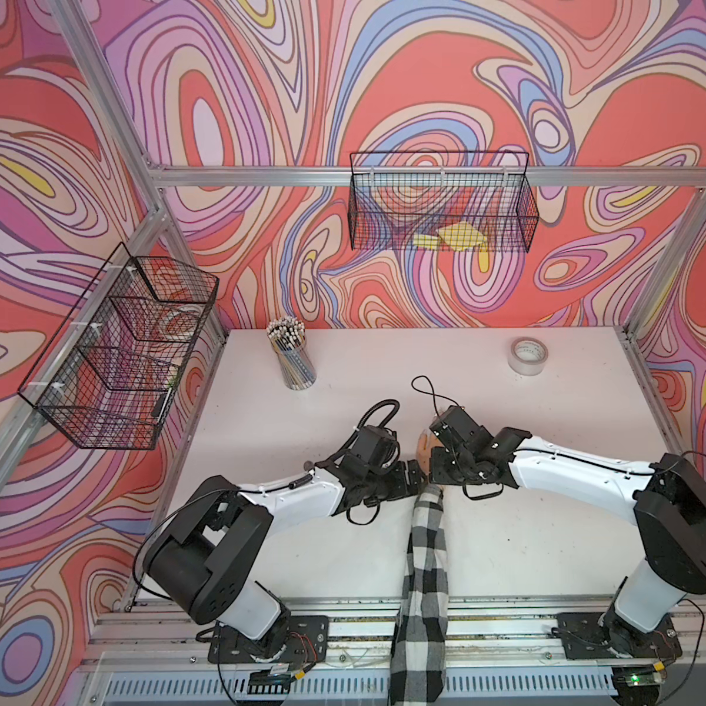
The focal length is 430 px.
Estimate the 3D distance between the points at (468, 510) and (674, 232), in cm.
82.1
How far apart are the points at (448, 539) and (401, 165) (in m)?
0.787
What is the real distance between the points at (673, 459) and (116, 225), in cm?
100.6
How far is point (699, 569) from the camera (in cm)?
44.7
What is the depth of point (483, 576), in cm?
83.0
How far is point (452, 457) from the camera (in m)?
0.761
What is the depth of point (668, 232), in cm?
104.1
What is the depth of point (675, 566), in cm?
46.6
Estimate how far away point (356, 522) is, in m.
0.742
